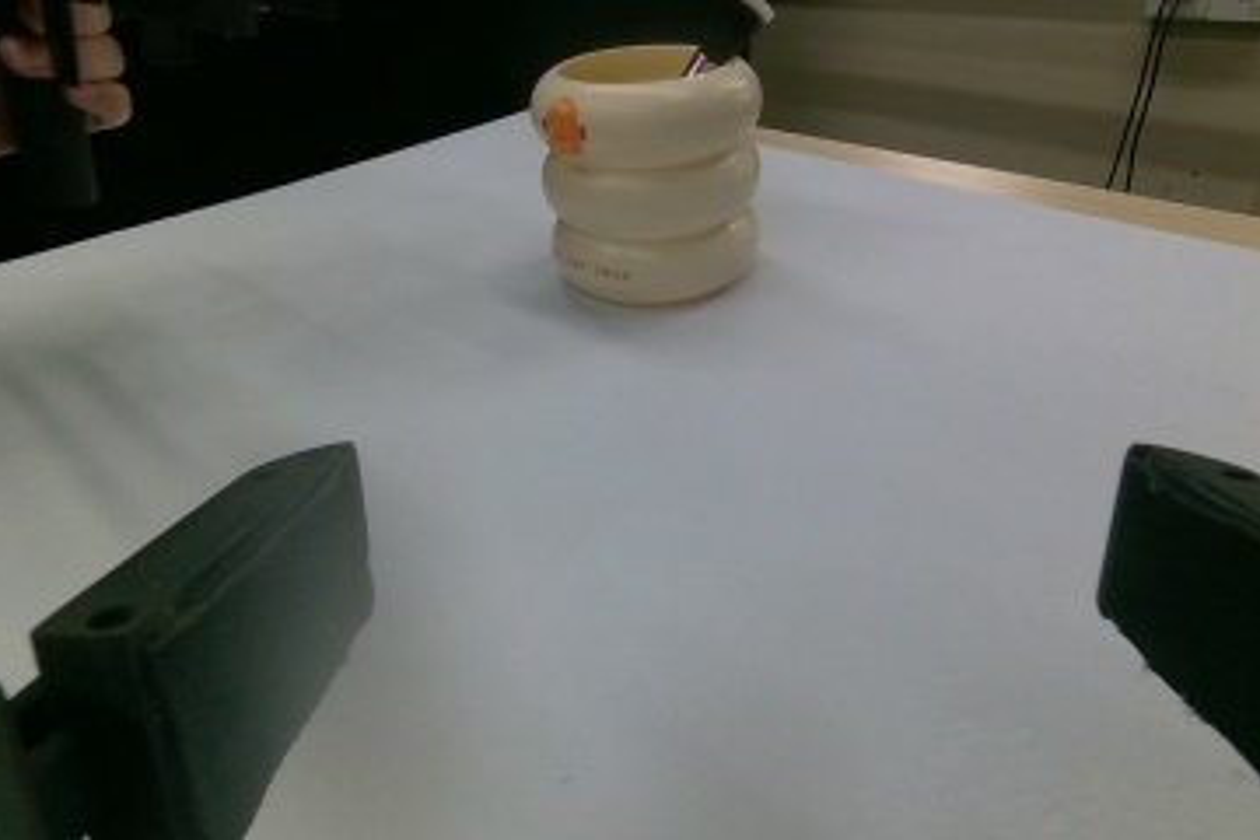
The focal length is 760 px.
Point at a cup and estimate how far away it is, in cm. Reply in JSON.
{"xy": [642, 127], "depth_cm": 30.4}
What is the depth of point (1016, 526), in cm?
23.0
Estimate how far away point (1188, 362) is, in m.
0.293
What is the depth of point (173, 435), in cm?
30.1
